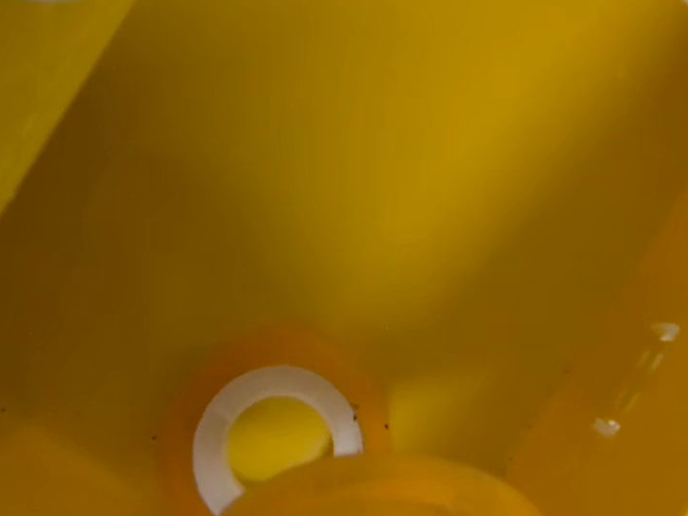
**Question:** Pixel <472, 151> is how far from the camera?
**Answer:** Close to 16.3 centimetres.

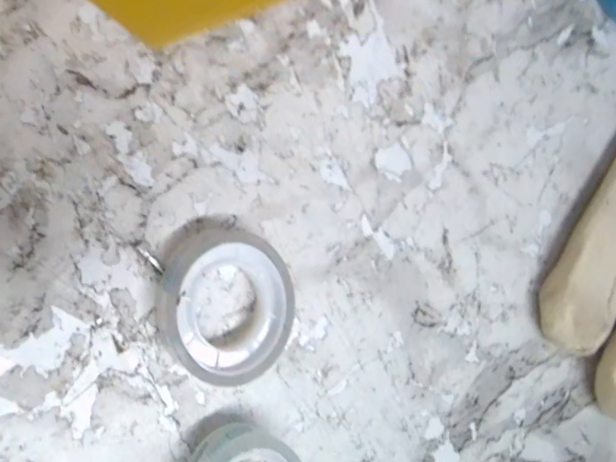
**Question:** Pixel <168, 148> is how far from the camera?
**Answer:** Close to 19.8 centimetres.

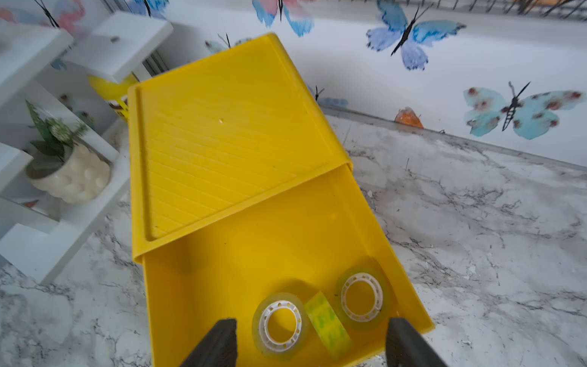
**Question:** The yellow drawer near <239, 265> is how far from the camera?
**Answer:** Close to 25.1 centimetres.

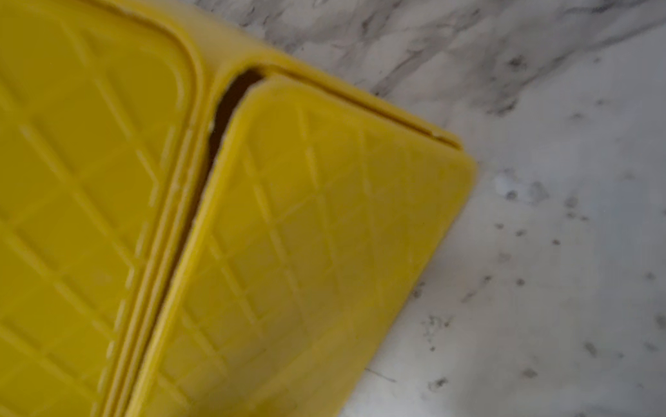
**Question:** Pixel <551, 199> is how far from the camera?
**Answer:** Close to 10.7 centimetres.

